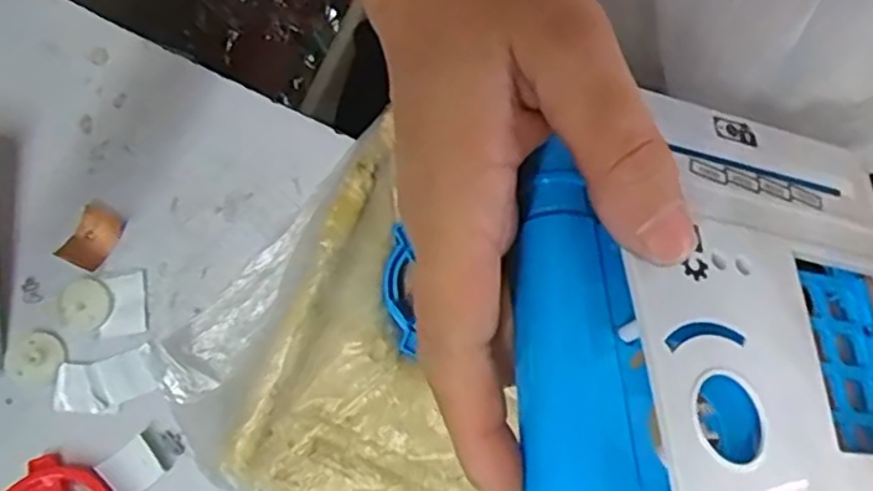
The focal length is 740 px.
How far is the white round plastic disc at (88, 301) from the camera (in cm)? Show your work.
Endpoints: (57, 304), (112, 304)
Actual size ≈ 2.4 cm
Size in pixels = 112 - 57 = 55 px
Depth = focal length × actual size / size in pixels = 740 × 2.4 / 55 = 32.3 cm
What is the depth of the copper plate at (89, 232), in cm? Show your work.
Endpoints: (112, 208), (74, 265)
Actual size ≈ 3.1 cm
Size in pixels = √((112 - 74)² + (265 - 208)²) = 69 px
Depth = focal length × actual size / size in pixels = 740 × 3.1 / 69 = 33.2 cm
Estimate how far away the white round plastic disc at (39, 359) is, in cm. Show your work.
Endpoints: (4, 359), (65, 359)
Actual size ≈ 2.6 cm
Size in pixels = 65 - 4 = 61 px
Depth = focal length × actual size / size in pixels = 740 × 2.6 / 61 = 31.5 cm
